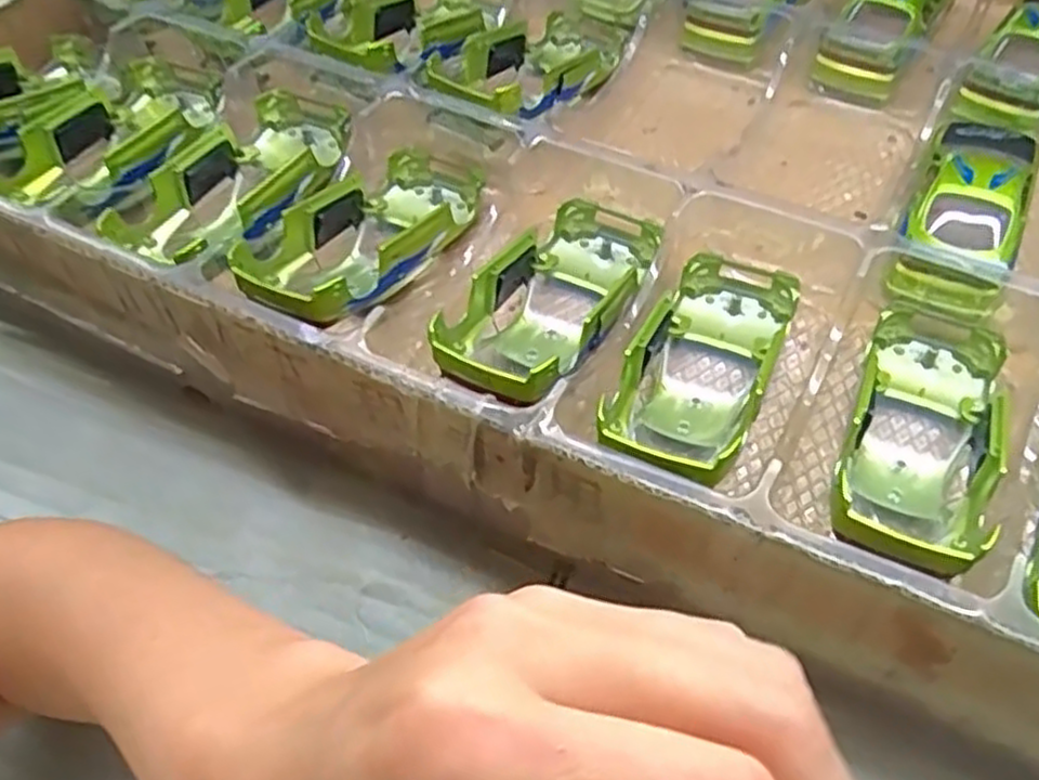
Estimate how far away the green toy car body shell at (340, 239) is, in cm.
36.3
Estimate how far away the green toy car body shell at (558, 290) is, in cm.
34.3
